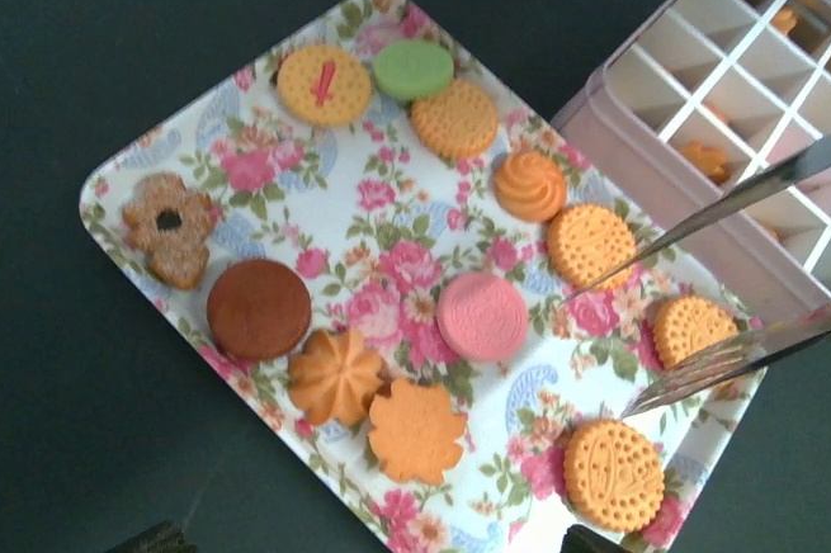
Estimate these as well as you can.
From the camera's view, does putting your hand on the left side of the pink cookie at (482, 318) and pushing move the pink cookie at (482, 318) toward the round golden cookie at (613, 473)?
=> yes
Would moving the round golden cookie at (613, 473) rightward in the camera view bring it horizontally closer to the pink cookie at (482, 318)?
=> no
